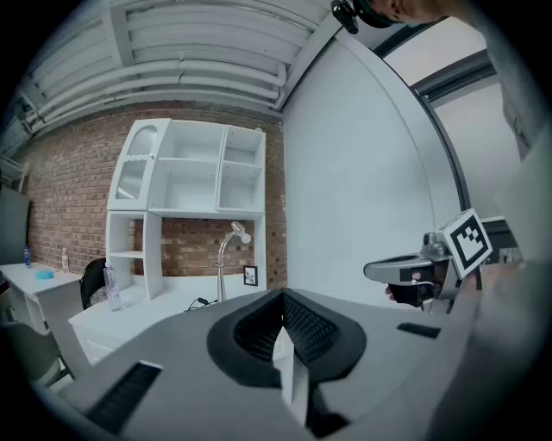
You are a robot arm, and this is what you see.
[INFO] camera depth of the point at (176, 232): 83.8 centimeters
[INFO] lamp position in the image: (220, 282)
